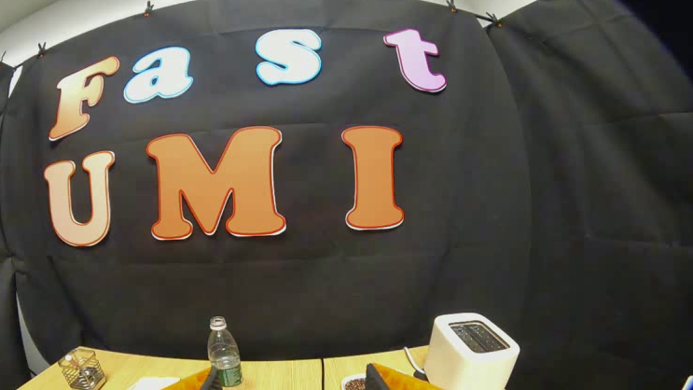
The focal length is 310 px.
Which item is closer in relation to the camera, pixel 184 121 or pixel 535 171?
pixel 184 121

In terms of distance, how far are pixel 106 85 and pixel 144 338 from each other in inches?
35.88

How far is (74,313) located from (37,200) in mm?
465

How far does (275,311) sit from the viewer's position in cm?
69.3

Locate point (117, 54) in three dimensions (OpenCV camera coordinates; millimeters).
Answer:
(-706, -593, 676)

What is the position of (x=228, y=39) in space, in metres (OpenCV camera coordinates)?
(-0.318, -0.555, 0.744)

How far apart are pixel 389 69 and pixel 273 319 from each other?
85.4cm

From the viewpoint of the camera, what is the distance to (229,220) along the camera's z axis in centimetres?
69.2

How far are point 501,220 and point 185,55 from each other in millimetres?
1082

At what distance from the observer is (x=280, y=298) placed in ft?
2.291

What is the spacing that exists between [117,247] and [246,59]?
2.318ft

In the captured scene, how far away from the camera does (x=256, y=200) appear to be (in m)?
0.708

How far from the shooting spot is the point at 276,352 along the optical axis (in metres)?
0.681

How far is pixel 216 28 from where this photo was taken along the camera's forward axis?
2.436 feet

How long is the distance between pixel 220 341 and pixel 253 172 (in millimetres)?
455

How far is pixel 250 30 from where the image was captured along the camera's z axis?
0.761 m

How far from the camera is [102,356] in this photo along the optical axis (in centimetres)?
51.7

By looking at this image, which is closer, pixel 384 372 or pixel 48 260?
pixel 384 372

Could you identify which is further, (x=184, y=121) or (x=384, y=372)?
(x=184, y=121)

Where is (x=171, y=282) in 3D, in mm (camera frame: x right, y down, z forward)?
(-454, 250, 652)

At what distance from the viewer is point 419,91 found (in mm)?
815
